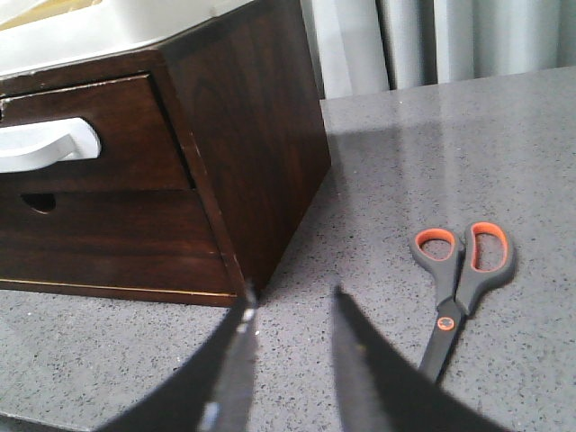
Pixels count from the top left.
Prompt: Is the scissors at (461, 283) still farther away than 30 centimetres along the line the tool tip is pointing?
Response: no

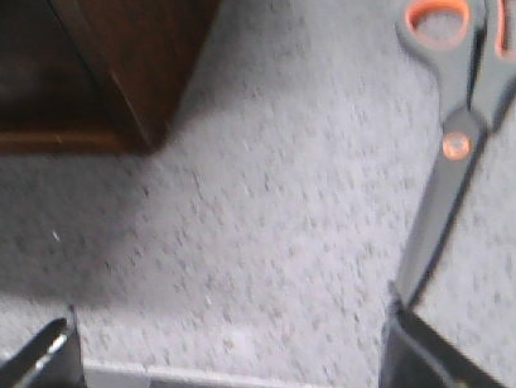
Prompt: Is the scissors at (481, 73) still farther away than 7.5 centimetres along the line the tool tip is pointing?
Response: yes

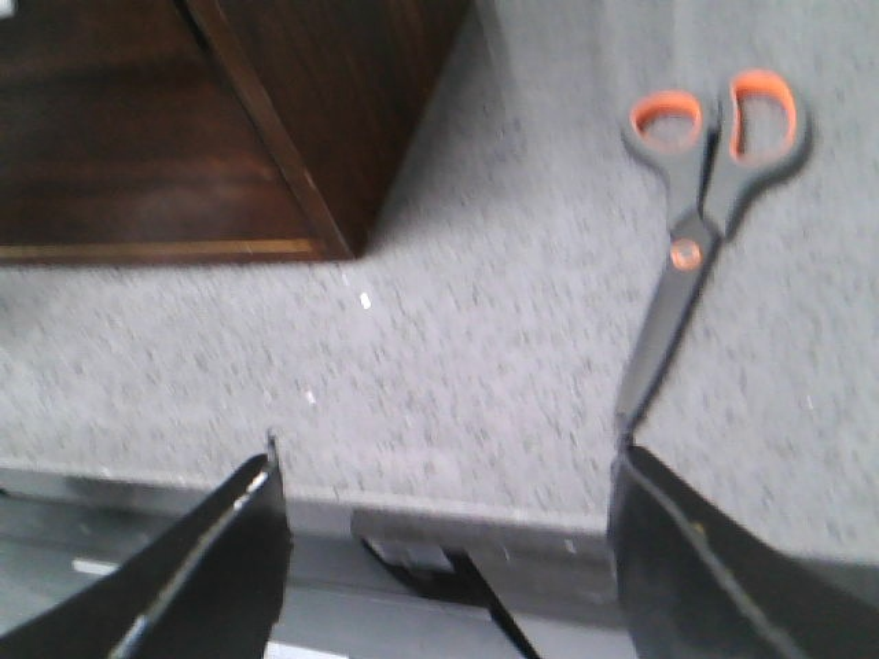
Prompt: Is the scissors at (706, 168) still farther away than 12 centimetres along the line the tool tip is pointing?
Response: yes

